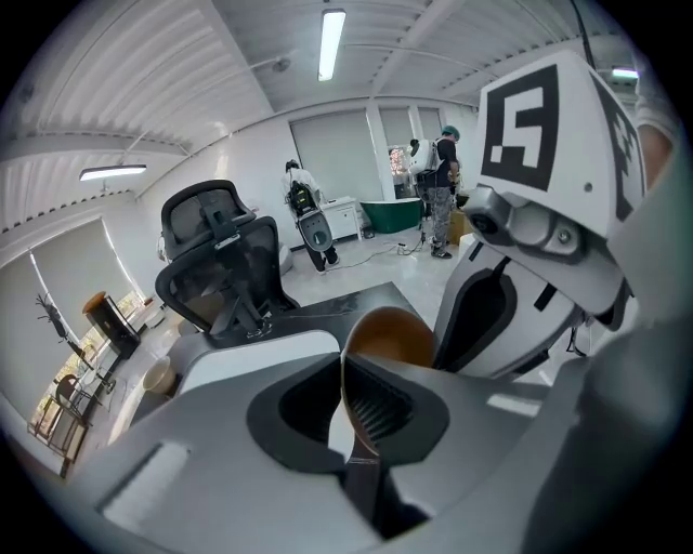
(1) Is it more than 6.9 m from the camera to the spot at (321, 175)?
Solution: no
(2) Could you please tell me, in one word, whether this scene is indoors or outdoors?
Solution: Indoors
(3) Using depth, how far is the spot at (272, 343) from the bowl at (392, 337)? Measure in metres. Leave out the unit.
Solution: 0.3
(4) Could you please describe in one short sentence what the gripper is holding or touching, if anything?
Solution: The gripper is holding the rim of a brown bowl.
(5) How far does the spot at (355, 137) lie from the point of view of this shot? Measure in metres. Leave out the unit.
Solution: 2.8
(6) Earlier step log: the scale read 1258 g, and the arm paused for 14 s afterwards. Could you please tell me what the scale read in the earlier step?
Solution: The scale read 1258 g.
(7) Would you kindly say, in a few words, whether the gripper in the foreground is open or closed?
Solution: Mostly closed, around an object
(8) Find the distance between the spot at (233, 239) and the camera. Measure in metres. Leave out the unit.
Solution: 0.5
